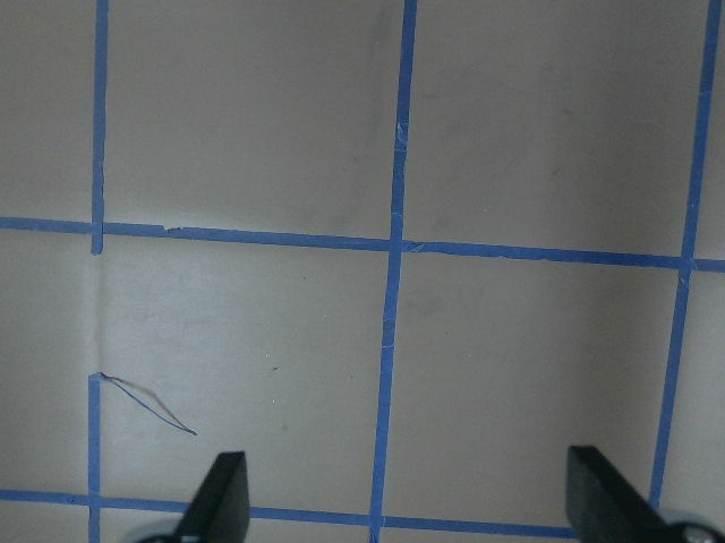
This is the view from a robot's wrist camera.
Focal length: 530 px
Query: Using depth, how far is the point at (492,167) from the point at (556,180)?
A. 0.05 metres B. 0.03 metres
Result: A
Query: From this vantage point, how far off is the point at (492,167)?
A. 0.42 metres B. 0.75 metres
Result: A
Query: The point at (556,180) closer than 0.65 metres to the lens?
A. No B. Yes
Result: B
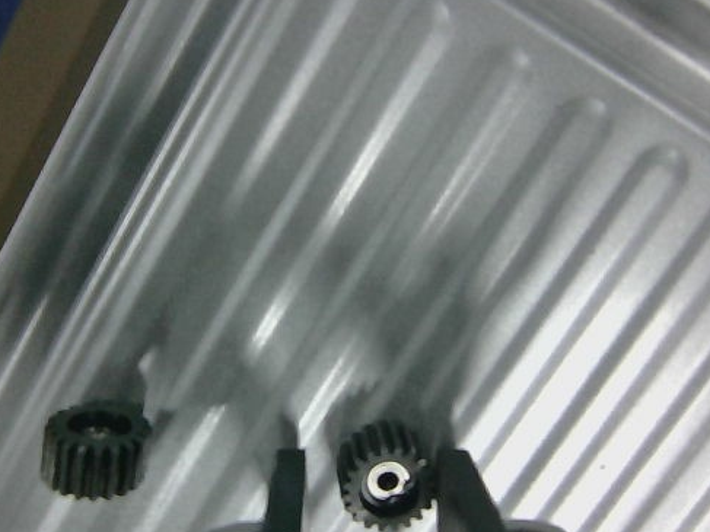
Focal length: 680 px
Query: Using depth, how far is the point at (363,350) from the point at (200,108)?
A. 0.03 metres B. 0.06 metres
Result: B
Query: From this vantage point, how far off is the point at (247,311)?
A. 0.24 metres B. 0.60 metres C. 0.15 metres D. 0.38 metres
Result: C
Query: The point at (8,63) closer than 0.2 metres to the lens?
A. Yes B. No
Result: A
